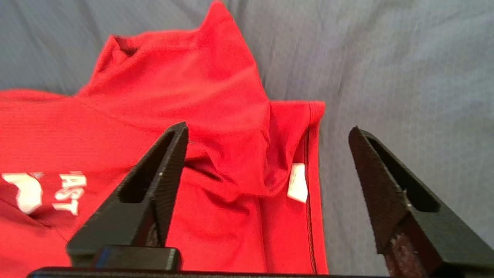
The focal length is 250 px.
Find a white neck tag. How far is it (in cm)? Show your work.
Location: (298, 188)
Edge pixels: (296, 200), (301, 163)
Apparent size = sqrt((301 - 296)^2 + (200 - 163)^2) = 37 px
Actual size ≈ 3.0 cm
Depth = focal length * actual size / apparent size = 250 * 3.0 / 37 = 20.3 cm
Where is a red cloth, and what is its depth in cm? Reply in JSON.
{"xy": [216, 154], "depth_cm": 20.9}
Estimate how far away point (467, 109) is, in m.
0.210
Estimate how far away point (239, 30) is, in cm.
24.3
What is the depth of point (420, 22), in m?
0.248
